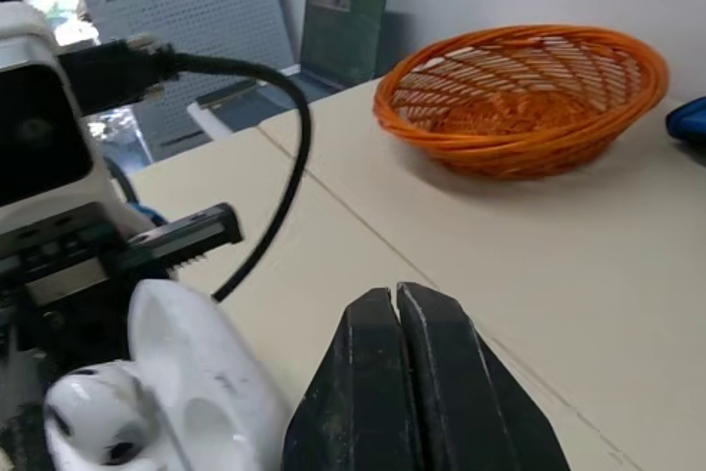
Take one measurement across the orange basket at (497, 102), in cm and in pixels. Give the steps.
Actual size ≈ 26.2 cm
Edge pixels: (375, 102), (658, 102)
Apparent size = 658 − 375 = 283 px
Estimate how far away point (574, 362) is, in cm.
36.1
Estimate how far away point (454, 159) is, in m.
0.534
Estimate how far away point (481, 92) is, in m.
0.648
